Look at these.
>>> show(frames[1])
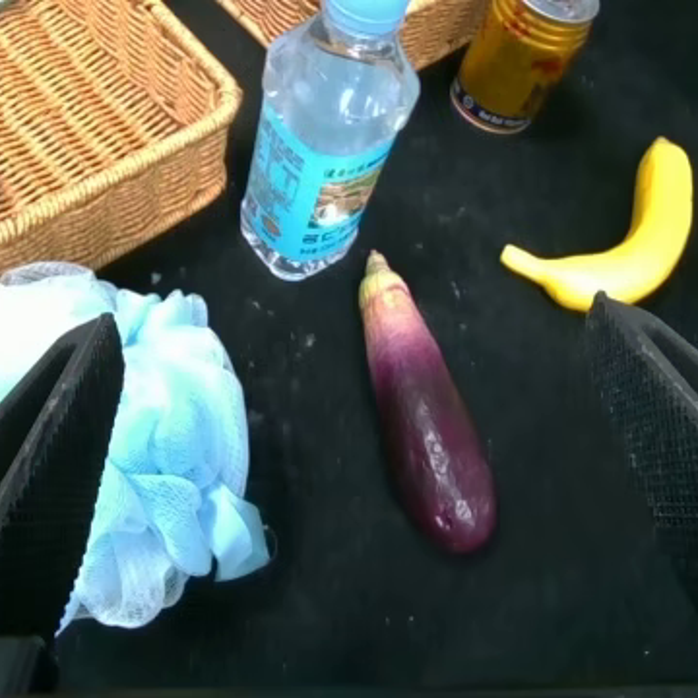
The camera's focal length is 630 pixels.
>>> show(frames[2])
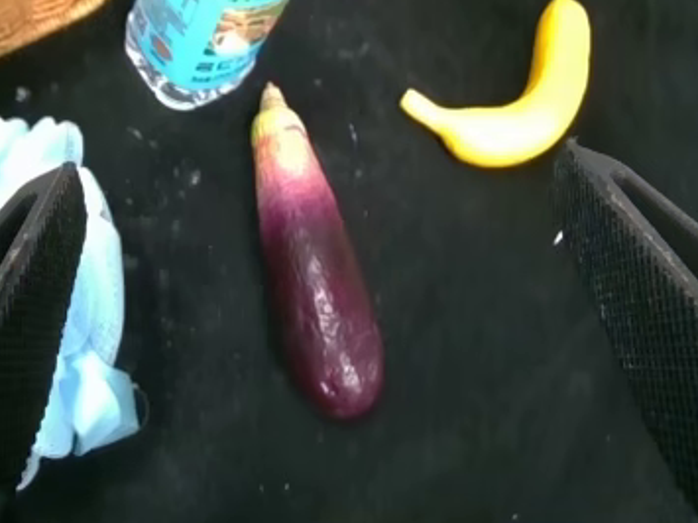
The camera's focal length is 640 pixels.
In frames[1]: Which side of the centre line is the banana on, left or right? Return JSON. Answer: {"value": "right"}
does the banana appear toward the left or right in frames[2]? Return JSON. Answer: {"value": "right"}
